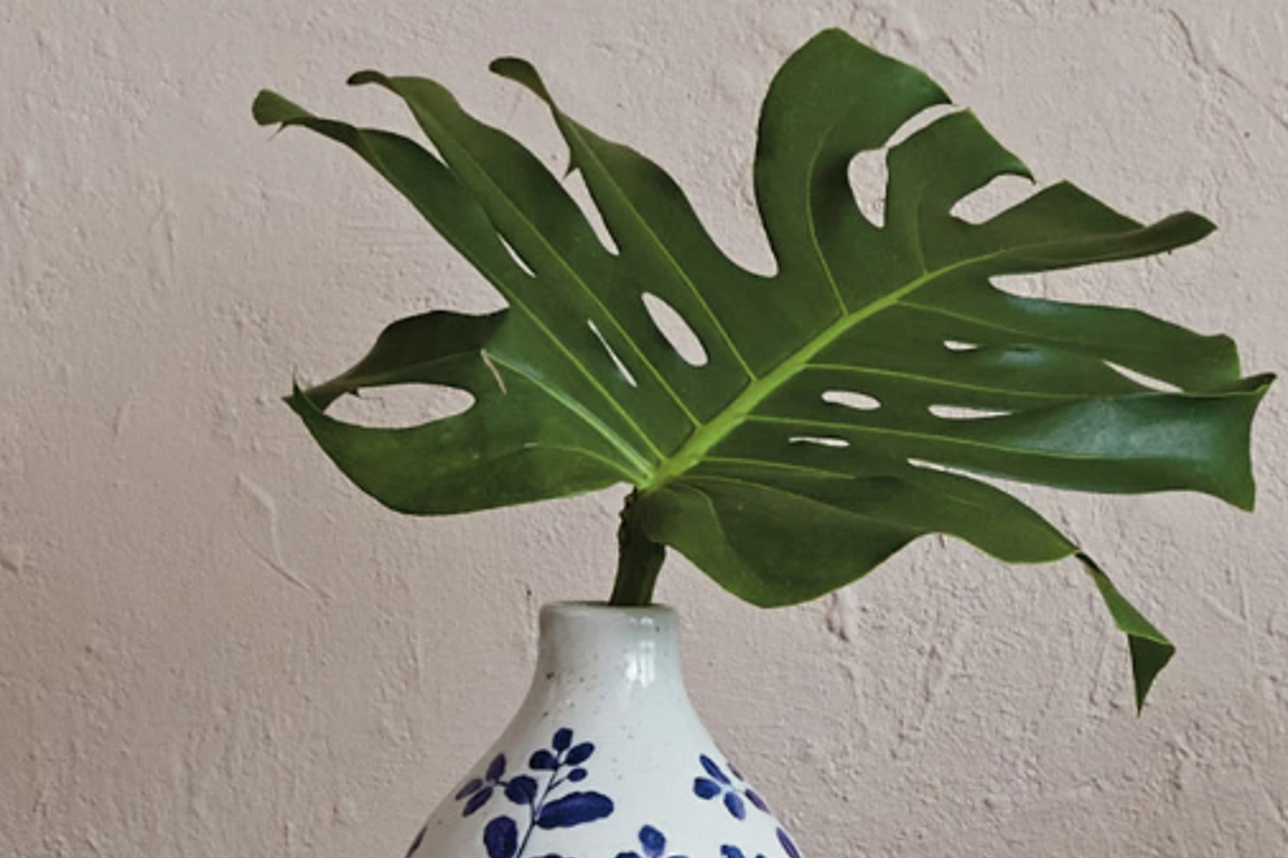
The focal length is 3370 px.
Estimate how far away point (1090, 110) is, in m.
1.583
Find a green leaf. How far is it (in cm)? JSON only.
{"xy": [790, 352], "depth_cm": 132.7}
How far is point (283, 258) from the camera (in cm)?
159.7
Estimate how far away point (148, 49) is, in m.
1.602
